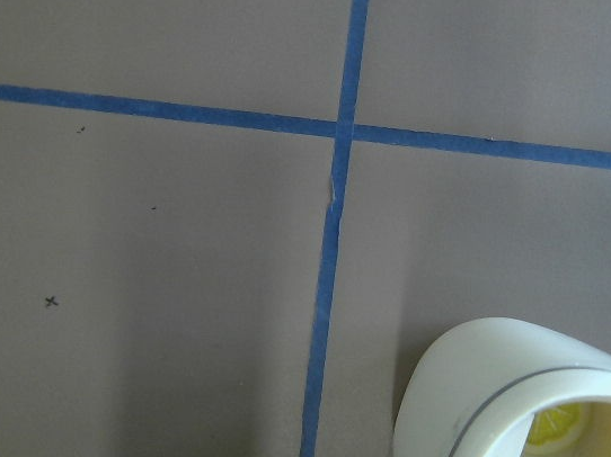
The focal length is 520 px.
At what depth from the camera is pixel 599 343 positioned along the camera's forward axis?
1.037 ft

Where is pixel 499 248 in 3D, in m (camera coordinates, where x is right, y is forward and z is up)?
(0.119, 0.315, -0.012)

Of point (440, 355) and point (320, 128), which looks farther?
point (320, 128)

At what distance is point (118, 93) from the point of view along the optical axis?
32.2 cm

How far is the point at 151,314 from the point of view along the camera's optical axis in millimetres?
329

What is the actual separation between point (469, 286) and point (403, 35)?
0.16 metres

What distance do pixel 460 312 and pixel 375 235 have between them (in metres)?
0.07

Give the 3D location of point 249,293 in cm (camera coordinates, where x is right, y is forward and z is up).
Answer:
(-3.4, 32.5, -4.0)

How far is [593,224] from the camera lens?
1.023ft

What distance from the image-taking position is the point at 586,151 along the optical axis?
30.9 cm

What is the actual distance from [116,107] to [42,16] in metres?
0.07

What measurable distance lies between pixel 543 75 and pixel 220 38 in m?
0.20

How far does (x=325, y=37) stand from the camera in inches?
12.35

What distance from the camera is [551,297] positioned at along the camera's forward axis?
31.5 cm

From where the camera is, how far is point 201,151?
32.1 cm

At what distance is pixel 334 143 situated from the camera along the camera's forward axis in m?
0.32

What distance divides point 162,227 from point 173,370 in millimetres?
89

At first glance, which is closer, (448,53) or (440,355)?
(440,355)

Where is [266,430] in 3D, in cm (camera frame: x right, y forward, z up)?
(-2.4, 32.9, -12.5)

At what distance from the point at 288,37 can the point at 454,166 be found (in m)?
0.13

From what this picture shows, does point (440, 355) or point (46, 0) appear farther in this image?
point (46, 0)
